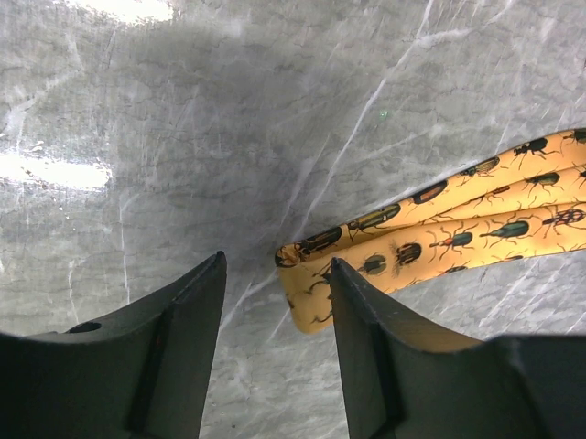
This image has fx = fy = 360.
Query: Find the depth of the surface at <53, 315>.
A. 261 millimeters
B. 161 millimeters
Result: B
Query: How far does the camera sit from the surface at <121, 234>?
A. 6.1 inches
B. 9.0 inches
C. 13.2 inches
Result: A
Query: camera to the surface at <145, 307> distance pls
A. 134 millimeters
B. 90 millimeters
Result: B
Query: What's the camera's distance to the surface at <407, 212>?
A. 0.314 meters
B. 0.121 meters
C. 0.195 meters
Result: C
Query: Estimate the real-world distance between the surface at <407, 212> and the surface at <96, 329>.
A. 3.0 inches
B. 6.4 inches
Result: B
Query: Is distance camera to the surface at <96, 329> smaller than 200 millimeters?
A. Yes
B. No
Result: A
